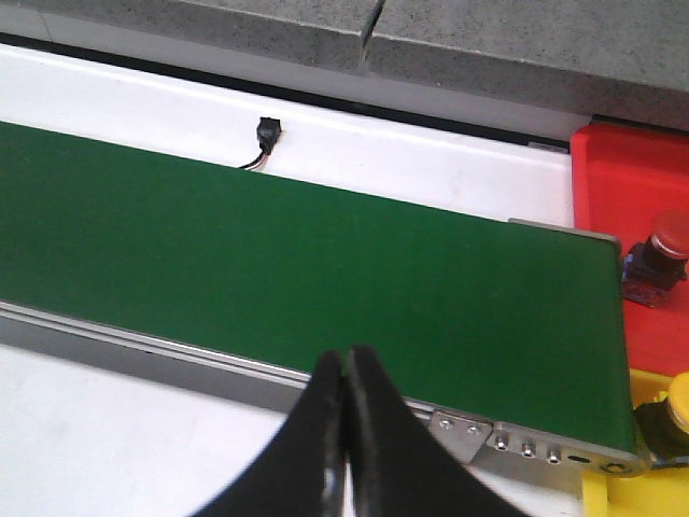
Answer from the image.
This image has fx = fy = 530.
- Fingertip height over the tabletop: 23.9 cm.
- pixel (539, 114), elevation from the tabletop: 3.5 cm.
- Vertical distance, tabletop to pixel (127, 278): 6.6 cm.
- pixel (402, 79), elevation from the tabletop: 5.1 cm.
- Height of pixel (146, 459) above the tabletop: 0.0 cm.
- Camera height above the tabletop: 35.2 cm.
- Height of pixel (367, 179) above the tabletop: 0.0 cm.
